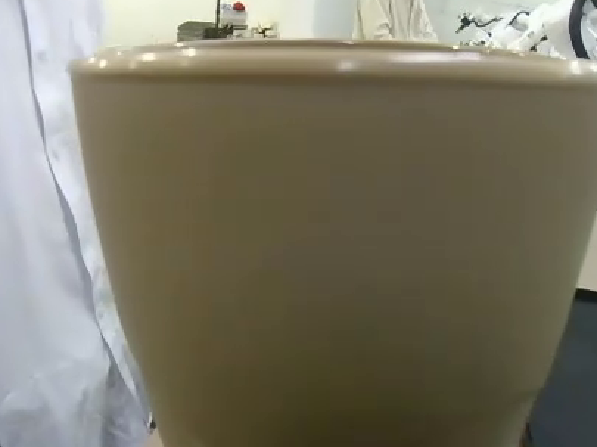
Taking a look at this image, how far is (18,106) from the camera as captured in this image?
0.460m

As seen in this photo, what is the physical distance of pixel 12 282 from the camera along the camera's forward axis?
0.471 m

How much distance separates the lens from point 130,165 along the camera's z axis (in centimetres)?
6.3

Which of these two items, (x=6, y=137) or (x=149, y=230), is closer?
(x=149, y=230)

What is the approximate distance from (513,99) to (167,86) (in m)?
0.038

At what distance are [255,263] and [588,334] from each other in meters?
0.590

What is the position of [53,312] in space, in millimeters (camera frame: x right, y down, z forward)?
(-256, 88, 513)

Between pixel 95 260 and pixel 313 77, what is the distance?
566 millimetres

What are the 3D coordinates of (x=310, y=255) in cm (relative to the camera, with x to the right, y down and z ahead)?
(0.1, 0.4, 6.0)

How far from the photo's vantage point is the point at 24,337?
48.5 cm

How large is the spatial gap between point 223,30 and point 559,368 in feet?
13.018

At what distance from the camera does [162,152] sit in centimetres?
6.0

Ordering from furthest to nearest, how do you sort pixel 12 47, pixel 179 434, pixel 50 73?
pixel 50 73
pixel 12 47
pixel 179 434

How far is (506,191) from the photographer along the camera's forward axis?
0.059 metres

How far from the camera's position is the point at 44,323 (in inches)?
19.87

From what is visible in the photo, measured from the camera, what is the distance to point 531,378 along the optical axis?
0.075 meters

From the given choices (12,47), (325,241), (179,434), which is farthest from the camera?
(12,47)

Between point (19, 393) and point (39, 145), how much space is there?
0.825ft

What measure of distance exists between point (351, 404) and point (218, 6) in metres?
4.305

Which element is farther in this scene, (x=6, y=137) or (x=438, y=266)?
(x=6, y=137)

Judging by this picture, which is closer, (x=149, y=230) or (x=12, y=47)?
(x=149, y=230)

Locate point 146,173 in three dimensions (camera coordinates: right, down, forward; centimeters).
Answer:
(-1.8, -0.6, 6.2)

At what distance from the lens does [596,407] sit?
16.34 inches
